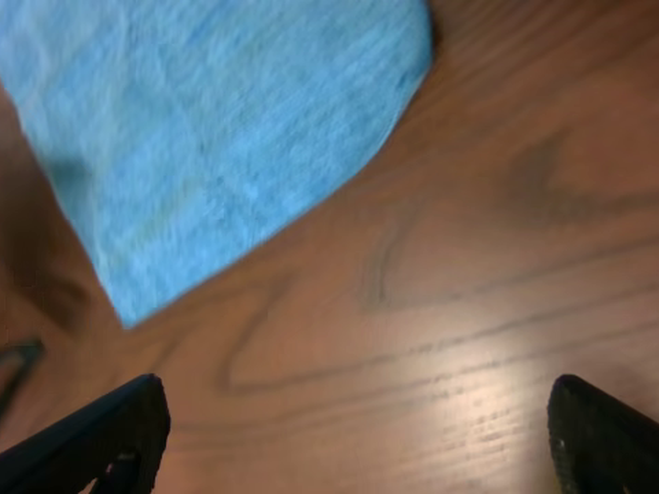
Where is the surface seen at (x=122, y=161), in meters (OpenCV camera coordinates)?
(-0.138, -0.058, 0.304)

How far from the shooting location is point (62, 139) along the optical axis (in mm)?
333

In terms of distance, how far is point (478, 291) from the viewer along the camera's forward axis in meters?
0.210

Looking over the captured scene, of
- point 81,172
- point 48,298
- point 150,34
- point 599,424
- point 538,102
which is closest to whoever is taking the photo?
point 599,424

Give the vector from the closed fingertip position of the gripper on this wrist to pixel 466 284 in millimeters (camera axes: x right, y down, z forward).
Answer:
(61, -16, 117)

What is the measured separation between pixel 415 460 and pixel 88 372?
0.949 ft

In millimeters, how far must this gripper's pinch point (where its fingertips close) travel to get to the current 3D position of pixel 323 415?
189

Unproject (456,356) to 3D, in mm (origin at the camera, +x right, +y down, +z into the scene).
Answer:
(64, 55, 222)

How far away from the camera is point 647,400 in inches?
7.23

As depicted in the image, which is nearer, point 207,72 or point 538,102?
point 538,102

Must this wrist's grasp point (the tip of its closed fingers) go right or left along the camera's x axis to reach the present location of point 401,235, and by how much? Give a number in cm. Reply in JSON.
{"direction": "right", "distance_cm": 3.2}

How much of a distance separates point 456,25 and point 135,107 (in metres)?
0.202

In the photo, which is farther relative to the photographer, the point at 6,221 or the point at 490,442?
the point at 6,221

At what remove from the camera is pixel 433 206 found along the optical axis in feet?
0.695

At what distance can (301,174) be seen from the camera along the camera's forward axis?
24.3cm

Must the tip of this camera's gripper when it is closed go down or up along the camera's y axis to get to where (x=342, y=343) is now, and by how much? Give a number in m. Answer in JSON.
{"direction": "down", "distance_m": 0.021}

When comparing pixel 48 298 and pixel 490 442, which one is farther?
pixel 48 298

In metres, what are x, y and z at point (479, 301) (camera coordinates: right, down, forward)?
(0.072, 0.026, 0.210)

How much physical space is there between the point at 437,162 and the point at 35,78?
0.981 feet

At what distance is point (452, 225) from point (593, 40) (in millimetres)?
94

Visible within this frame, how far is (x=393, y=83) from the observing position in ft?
0.669

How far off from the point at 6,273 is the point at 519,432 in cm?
44.4

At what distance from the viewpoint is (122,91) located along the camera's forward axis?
28.7cm

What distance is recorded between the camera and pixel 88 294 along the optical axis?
1.193 ft

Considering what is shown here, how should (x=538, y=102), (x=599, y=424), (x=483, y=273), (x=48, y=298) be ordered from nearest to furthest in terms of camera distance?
1. (x=599, y=424)
2. (x=538, y=102)
3. (x=483, y=273)
4. (x=48, y=298)

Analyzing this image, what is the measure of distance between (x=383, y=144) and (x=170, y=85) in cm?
13.9

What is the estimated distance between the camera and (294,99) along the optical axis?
0.760ft
